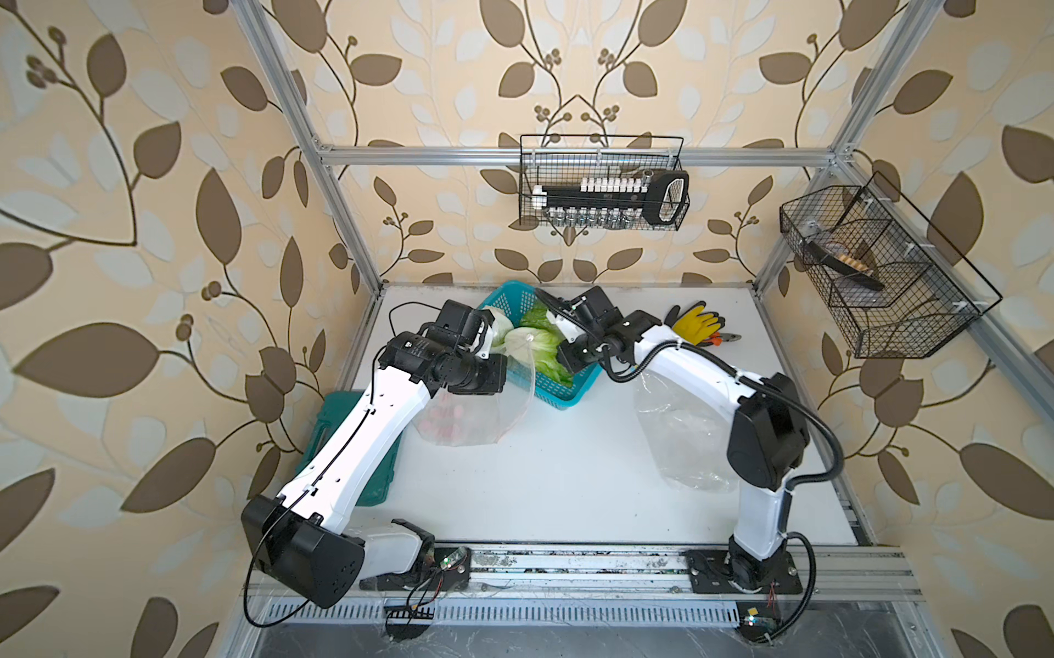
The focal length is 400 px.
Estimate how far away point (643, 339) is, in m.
0.61
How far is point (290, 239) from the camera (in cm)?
87.9
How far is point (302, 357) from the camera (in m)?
0.93
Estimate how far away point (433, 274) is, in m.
1.25
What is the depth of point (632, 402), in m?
0.98
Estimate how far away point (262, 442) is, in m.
0.79
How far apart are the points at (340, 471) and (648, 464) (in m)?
0.67
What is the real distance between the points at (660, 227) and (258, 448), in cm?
94.0
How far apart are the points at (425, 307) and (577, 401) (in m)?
0.39
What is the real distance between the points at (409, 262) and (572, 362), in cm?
68.0
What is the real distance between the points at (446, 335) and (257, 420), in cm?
49.1
